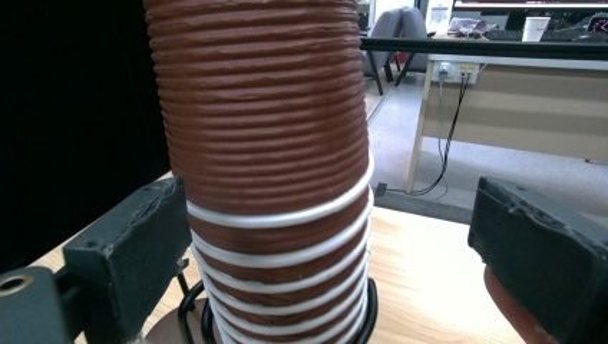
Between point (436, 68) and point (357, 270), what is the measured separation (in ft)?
4.509

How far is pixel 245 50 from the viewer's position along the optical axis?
0.280ft

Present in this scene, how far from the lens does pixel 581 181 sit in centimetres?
173.6

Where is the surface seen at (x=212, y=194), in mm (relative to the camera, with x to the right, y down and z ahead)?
(-31, 7, 108)

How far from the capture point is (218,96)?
0.092 m

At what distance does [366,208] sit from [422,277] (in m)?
0.269

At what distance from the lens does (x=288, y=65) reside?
89 millimetres

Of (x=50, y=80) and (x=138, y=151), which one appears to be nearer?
(x=50, y=80)

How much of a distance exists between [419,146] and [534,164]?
0.948 metres

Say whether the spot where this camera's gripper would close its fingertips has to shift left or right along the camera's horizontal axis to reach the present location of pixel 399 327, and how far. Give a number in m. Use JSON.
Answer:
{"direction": "right", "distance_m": 0.086}

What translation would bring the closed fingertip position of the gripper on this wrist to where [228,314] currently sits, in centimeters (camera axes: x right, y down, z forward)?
(-4.0, 5.2, 1.8)

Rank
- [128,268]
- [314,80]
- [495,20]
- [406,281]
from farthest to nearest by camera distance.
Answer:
[495,20] > [406,281] > [314,80] > [128,268]

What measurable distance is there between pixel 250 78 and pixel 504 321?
0.351 m

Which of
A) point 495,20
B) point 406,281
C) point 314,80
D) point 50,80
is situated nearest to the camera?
point 314,80

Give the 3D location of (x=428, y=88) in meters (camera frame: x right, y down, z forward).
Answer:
(0.549, -0.370, 1.356)

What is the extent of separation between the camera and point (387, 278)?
355mm

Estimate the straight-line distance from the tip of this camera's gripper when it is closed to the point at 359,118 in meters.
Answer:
0.030

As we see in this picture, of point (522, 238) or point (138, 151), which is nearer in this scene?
point (522, 238)

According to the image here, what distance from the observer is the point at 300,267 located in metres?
0.116

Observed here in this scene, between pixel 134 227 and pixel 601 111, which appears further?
pixel 601 111

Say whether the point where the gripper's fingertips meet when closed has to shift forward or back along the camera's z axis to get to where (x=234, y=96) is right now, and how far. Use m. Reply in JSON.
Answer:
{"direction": "back", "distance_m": 0.021}

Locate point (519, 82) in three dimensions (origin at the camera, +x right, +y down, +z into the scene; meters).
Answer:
(0.861, -0.358, 1.223)

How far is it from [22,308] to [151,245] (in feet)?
0.080

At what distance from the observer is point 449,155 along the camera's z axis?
2003mm

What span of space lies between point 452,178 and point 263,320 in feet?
6.084

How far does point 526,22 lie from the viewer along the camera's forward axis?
45.69 inches

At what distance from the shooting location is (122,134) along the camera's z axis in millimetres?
1135
